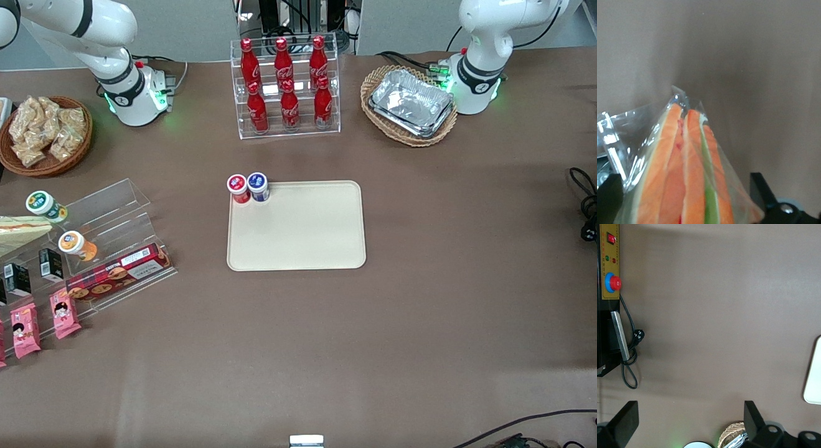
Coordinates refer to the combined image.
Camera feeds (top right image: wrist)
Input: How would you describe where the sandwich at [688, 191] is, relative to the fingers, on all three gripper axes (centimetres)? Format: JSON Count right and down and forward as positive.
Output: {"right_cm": 0, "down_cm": 0, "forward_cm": -2}
